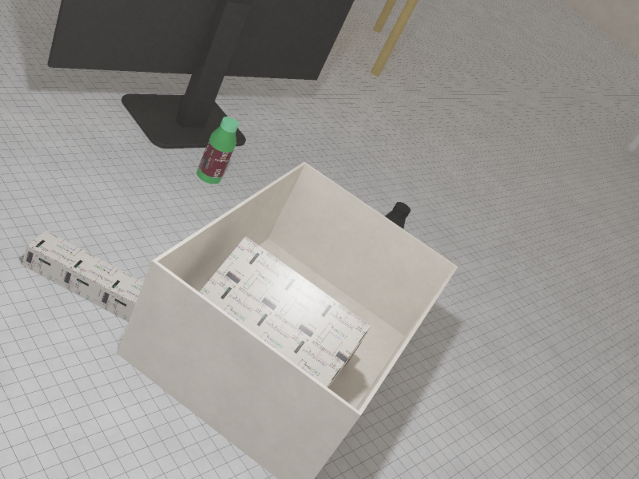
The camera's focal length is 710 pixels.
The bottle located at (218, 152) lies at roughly 1.26 meters from the camera.
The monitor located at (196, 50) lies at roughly 1.31 meters from the camera.
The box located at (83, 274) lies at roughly 0.95 meters from the camera.
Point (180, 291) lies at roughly 0.83 meters from the camera.
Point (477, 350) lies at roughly 1.26 meters from the camera.
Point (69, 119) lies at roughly 1.27 meters from the camera.
